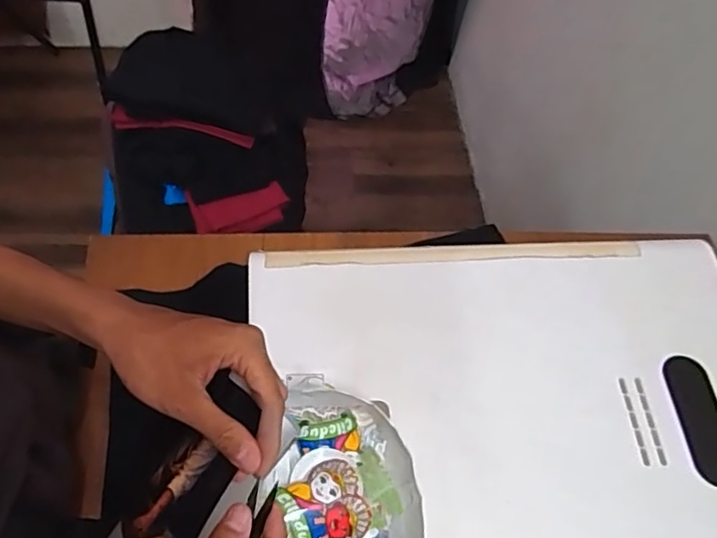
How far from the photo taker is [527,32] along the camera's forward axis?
193.4 cm

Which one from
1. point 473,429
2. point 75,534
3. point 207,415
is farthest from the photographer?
point 473,429

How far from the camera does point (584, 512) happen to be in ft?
1.794

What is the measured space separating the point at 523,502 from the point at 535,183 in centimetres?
150.1

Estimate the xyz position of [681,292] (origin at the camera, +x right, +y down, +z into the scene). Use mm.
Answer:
(327, 26, 663)

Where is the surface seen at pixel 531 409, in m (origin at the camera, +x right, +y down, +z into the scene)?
(0.162, 0.136, 0.591)

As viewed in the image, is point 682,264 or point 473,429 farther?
point 682,264

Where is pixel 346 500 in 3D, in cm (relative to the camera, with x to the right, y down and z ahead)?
(-1.3, 19.3, 48.3)

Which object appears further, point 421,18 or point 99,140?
point 421,18

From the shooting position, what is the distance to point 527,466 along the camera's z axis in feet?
1.845

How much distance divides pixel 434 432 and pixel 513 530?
104 mm

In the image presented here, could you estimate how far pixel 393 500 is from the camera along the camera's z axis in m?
0.505

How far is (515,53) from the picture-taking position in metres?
1.968

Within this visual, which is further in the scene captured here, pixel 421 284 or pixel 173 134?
pixel 173 134

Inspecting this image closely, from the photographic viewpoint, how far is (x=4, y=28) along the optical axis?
6.054ft

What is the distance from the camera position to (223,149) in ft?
3.310

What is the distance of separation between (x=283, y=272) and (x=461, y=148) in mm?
1548

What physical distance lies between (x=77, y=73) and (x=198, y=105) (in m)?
1.261

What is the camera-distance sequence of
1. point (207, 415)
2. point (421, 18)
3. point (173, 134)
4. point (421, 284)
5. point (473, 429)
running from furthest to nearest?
point (421, 18) > point (173, 134) > point (421, 284) > point (473, 429) > point (207, 415)

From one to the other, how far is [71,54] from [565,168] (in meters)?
1.680

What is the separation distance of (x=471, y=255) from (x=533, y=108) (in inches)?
55.72

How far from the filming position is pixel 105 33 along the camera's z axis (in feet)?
6.400

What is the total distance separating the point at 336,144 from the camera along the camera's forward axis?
1.966m
